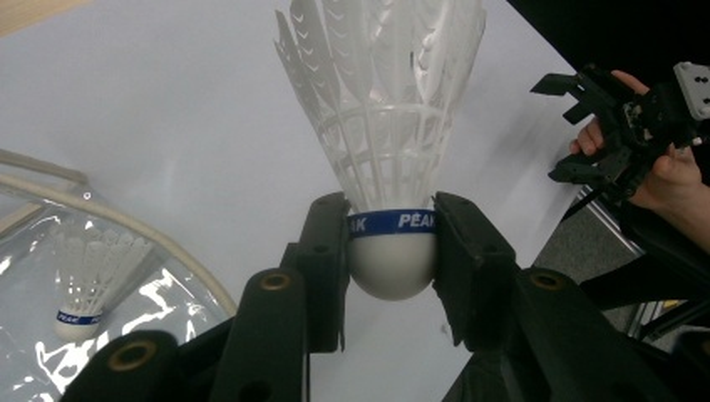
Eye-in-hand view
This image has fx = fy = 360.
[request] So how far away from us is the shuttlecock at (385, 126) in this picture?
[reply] Roughly 89mm from the viewpoint.
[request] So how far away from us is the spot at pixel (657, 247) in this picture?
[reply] Roughly 441mm from the viewpoint.
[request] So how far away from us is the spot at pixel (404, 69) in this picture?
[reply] Roughly 86mm from the viewpoint.
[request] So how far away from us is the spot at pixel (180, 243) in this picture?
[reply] Roughly 305mm from the viewpoint.
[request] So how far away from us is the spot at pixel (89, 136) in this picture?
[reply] Roughly 306mm from the viewpoint.
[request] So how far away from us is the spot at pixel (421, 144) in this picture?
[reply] Roughly 91mm from the viewpoint.
